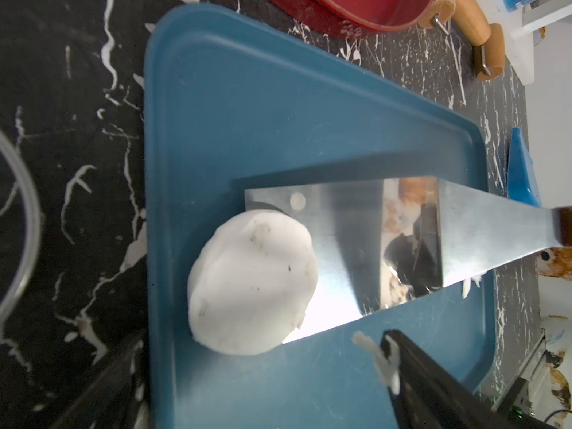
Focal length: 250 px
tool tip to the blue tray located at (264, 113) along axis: 2.9 inches
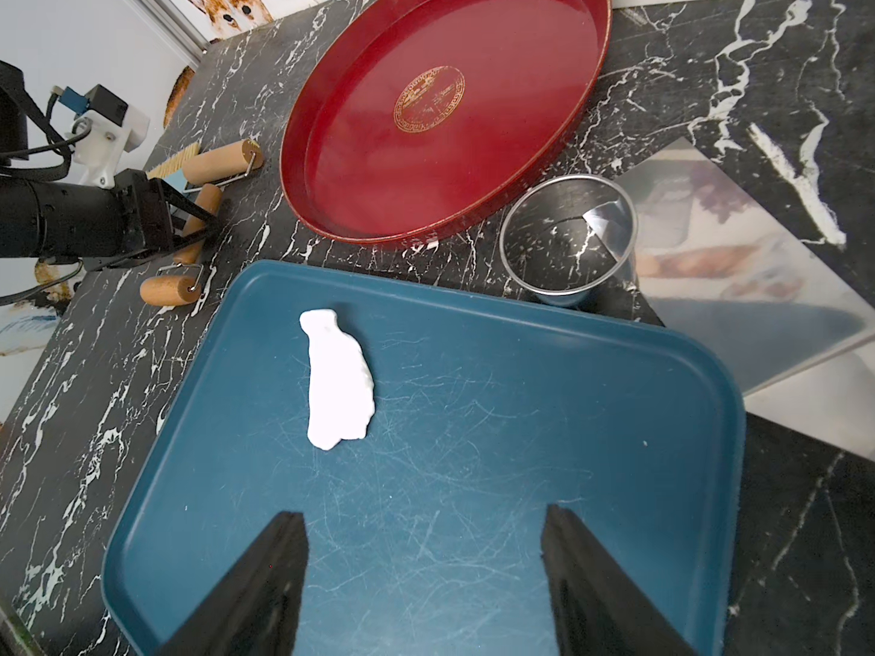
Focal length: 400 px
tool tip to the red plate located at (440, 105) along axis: 13.0 inches
